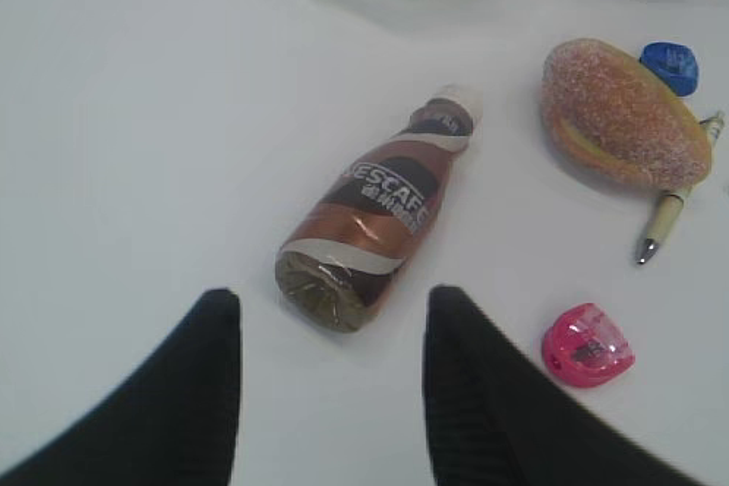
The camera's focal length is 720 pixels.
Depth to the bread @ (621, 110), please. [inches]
Close to 16 in.
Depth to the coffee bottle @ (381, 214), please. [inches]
Close to 14 in.
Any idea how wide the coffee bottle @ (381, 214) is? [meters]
roughly 0.05 m
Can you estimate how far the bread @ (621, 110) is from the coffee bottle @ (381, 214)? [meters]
Close to 0.16 m.
